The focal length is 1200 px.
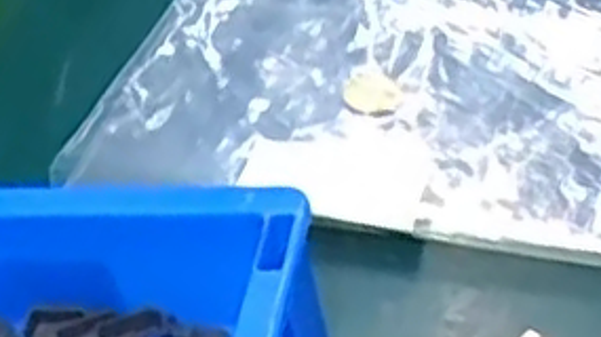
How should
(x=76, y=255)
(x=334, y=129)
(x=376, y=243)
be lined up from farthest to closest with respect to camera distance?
(x=334, y=129), (x=376, y=243), (x=76, y=255)

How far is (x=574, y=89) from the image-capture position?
0.488 meters

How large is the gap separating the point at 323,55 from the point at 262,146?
2.50 inches

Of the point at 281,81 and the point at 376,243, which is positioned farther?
the point at 281,81

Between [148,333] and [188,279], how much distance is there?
0.026 m

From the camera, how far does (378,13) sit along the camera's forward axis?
539 mm

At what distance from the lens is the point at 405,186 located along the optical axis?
459 mm

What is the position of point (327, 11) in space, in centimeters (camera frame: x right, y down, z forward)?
(1.2, -7.2, 54.7)

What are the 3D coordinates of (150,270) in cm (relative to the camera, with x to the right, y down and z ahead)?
(-4.8, 3.3, 39.9)

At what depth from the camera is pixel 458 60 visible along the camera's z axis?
0.503 m

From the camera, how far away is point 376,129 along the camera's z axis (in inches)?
19.11

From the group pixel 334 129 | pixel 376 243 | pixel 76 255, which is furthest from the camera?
pixel 334 129

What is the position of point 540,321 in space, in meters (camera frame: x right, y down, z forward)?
(0.084, 0.054, 0.416)

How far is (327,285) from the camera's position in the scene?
1.434 ft

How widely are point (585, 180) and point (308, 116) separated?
116 millimetres

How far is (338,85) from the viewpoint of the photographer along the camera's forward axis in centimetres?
50.2

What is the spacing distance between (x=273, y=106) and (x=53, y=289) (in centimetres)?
12.9

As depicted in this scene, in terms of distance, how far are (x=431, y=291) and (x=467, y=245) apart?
0.021 m

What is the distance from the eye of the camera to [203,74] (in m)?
0.513

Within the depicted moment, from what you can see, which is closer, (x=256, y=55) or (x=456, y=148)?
(x=456, y=148)

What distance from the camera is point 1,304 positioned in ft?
1.388

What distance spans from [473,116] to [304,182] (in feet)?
0.251

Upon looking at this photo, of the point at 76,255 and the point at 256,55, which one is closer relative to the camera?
the point at 76,255
